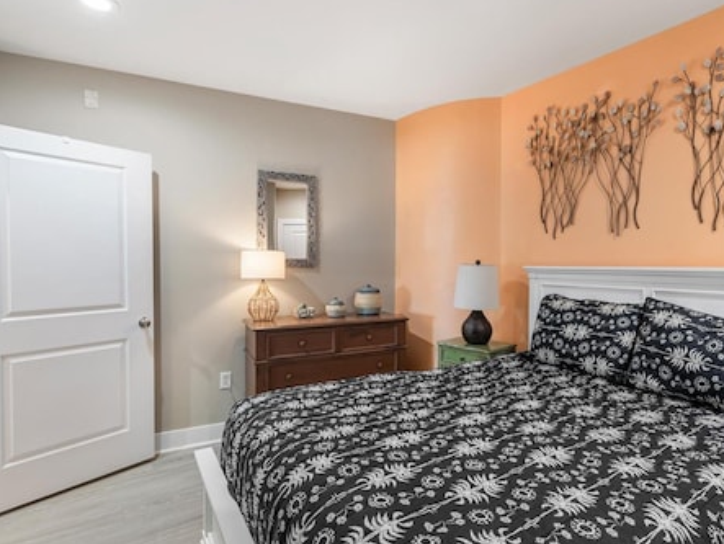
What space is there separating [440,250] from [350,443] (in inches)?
91.5

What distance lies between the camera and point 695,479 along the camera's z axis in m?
1.14

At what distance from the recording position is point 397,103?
11.6 feet

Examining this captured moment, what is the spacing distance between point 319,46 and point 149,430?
2.60m

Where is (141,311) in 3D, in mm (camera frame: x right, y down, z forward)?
(-1363, 244, 3000)

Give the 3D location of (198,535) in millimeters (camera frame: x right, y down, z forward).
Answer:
(-759, 1248, 2256)

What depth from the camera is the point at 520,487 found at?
1.13 metres

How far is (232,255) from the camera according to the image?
339 centimetres

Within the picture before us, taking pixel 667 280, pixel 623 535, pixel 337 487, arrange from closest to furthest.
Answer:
pixel 623 535 → pixel 337 487 → pixel 667 280

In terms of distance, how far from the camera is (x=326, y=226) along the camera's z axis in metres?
3.70

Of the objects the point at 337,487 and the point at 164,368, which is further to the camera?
the point at 164,368

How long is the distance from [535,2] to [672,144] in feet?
3.40

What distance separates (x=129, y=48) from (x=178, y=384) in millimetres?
2130

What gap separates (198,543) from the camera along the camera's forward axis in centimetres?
219

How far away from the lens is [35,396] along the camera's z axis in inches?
104

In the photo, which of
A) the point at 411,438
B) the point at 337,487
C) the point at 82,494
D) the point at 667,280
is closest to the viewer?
the point at 337,487

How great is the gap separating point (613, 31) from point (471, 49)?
76 cm

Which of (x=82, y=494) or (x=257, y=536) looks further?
(x=82, y=494)

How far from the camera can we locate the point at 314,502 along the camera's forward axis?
1.14 metres

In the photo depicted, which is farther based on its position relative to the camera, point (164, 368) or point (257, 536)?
point (164, 368)

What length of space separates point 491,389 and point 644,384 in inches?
26.4

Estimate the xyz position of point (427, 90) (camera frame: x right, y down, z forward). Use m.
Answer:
(0.49, -1.31, 3.23)

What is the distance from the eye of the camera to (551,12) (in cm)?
215
